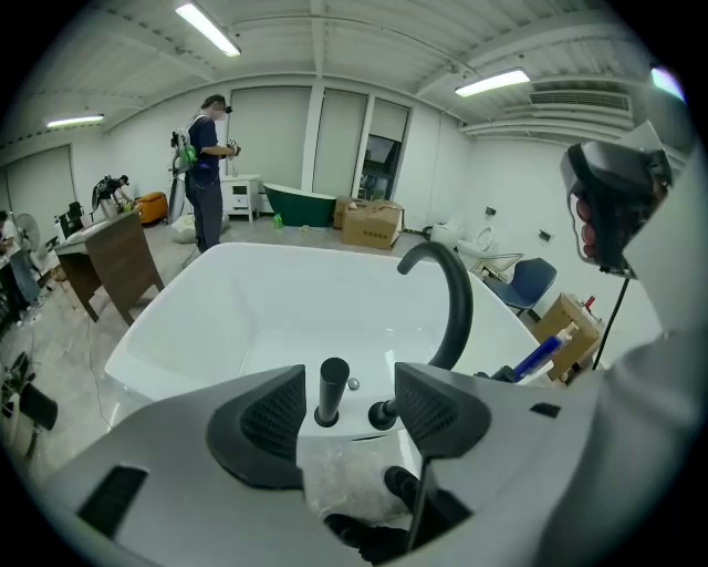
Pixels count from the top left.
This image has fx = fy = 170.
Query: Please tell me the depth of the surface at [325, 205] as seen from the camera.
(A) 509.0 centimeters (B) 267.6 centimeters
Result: B
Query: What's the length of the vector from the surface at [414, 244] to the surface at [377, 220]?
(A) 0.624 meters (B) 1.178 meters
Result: B
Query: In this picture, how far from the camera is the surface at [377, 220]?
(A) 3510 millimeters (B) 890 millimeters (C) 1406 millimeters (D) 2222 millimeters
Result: D
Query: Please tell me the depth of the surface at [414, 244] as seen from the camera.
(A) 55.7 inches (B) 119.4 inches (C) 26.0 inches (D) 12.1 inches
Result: B
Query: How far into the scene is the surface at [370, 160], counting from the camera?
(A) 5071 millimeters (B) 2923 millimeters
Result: B
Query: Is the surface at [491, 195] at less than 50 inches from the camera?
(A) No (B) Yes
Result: A
